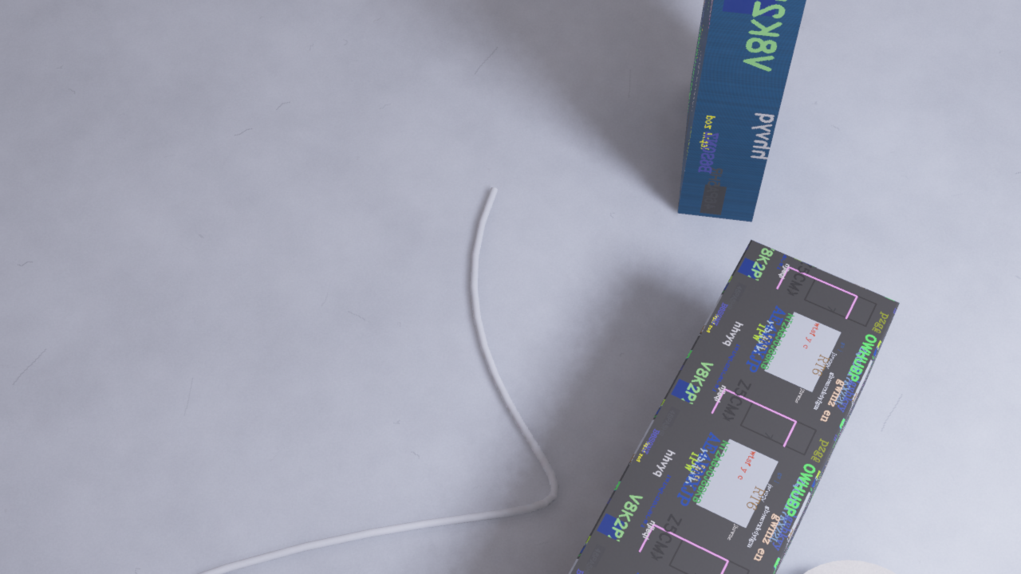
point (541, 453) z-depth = 63.4 centimeters.
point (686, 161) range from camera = 67.0 centimeters.
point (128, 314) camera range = 67.4 centimeters.
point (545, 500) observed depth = 62.2 centimeters.
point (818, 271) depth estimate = 60.5 centimeters.
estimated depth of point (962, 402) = 65.2 centimeters.
